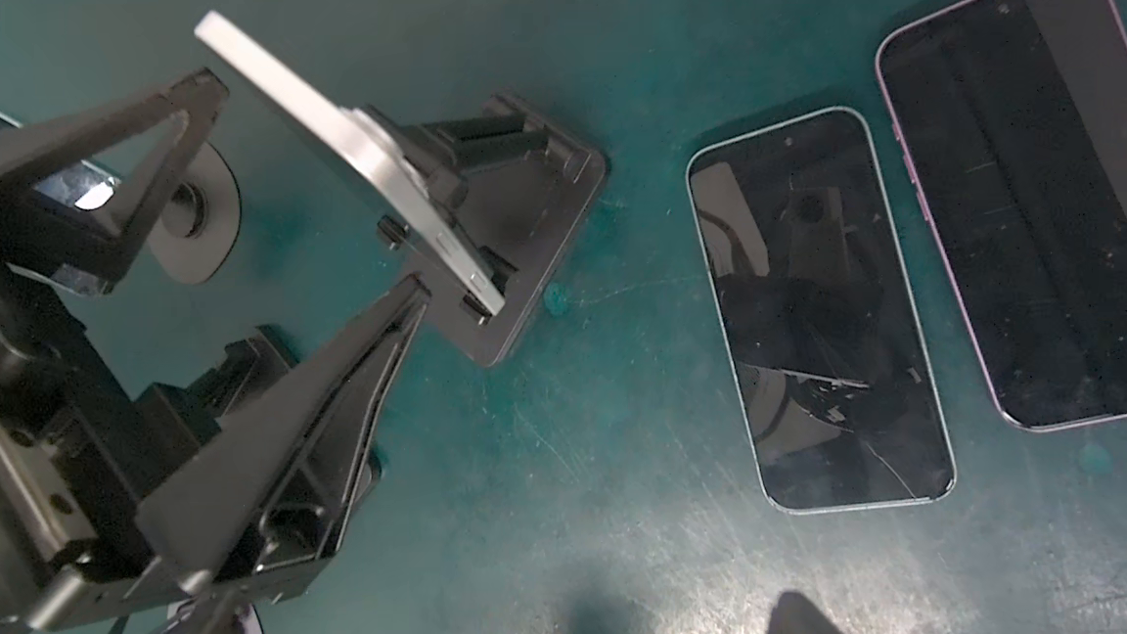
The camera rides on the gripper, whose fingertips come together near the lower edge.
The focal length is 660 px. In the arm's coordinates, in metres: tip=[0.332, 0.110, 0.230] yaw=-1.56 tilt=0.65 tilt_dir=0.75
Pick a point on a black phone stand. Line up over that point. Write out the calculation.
Black phone stand: at (533, 240)
Where the gripper would land: (722, 377)
Error right in the picture ≈ -0.083 m
Error up in the picture ≈ 0.057 m
Picture right, in the arm's axes = (cos(yaw), sin(yaw)) = (cos(-1.56), sin(-1.56)) = (0.011, -1.000)
Picture up, in the arm's axes = (-sin(yaw), cos(yaw)) = (1.000, 0.011)
Move = error right × picture right + error up × picture up = -0.083 × (0.011, -1.000) + 0.057 × (1.000, 0.011) = (0.056, 0.084) m
Goal = tip + move = (0.332, 0.110) + (0.056, 0.084) = (0.388, 0.194) m
Distance to move = √(0.056² + 0.084²) = 0.101 m
Already lined up (within 0.02 m)? 0.101 ≥ 0.02, so no
